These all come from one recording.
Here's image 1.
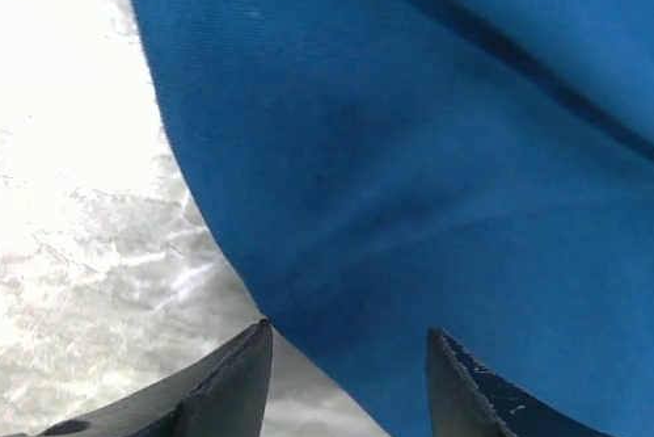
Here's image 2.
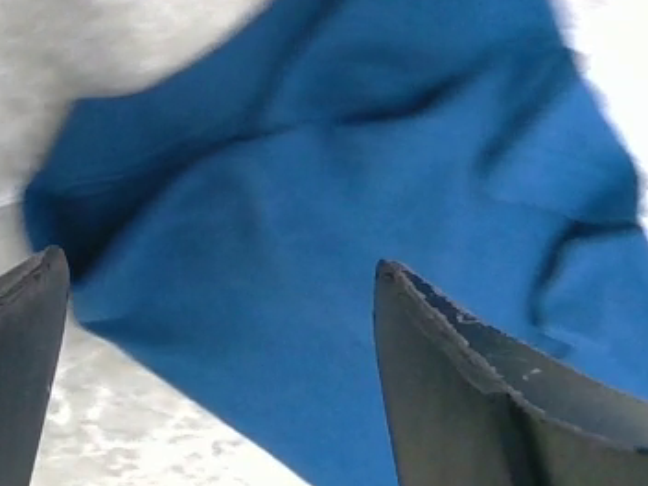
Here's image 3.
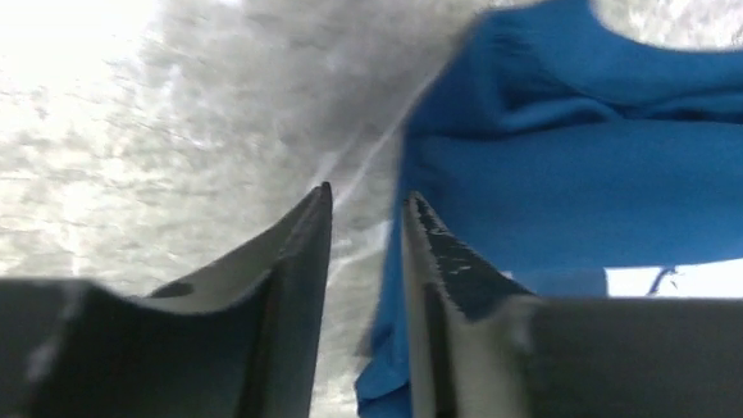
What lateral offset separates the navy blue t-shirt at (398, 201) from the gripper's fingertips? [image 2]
right: 61 mm
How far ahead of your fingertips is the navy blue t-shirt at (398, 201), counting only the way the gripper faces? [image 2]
86 mm
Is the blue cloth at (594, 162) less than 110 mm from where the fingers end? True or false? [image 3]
true
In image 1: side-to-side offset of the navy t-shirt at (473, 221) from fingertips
right: 36 mm
